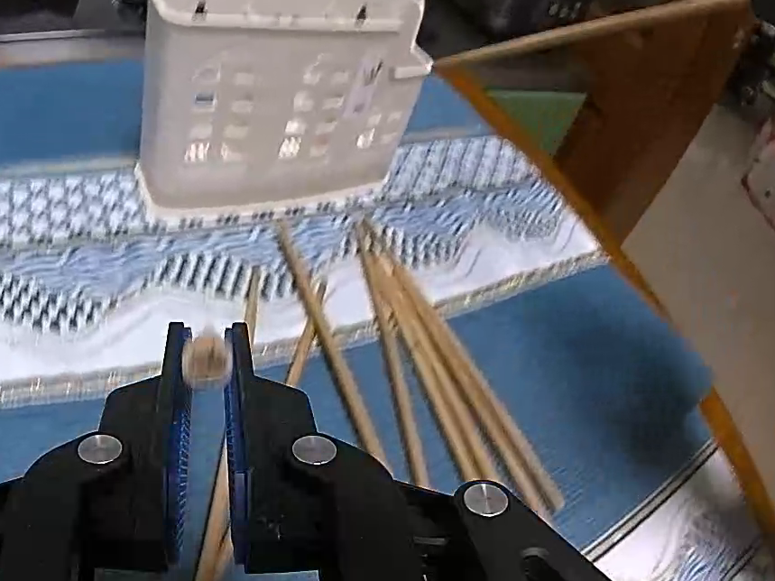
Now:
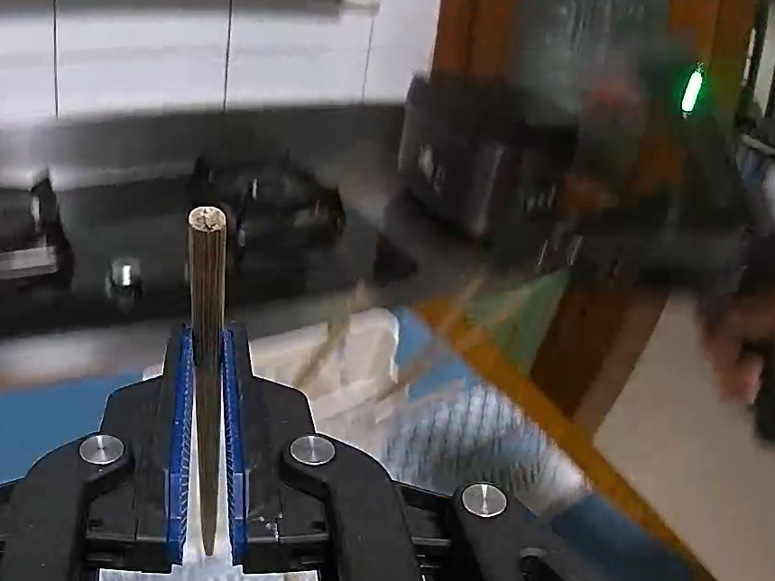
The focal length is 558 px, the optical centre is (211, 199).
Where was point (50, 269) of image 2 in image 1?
out of view
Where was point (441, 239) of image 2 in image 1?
[462, 25]
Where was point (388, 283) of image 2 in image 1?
hidden
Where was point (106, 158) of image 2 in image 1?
out of view
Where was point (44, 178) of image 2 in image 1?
out of view
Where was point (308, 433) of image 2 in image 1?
on the gripper
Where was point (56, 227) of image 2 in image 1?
out of view
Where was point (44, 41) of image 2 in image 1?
out of view
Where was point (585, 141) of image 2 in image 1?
out of view
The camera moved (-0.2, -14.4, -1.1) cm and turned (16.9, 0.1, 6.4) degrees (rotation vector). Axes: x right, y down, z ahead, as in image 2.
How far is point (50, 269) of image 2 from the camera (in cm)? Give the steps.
Match in image 1: out of view, so can't triangulate
Estimated depth ≈ 74.5 cm
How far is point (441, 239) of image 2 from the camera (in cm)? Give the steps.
Match in image 1: (462, 25)
Lens distortion: too large to triangulate
Estimated depth ≈ 87.9 cm
